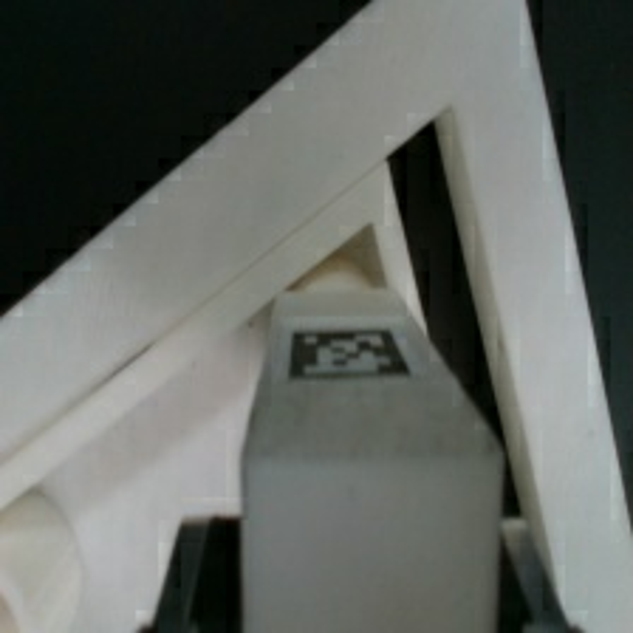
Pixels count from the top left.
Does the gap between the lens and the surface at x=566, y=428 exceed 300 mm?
No
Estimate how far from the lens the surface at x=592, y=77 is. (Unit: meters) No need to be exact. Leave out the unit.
0.13
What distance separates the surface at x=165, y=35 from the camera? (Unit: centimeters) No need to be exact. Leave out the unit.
13
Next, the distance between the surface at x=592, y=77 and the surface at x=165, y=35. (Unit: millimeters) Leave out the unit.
125
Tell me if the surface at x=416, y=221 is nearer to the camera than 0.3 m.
Yes
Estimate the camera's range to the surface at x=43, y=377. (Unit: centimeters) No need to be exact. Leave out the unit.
12
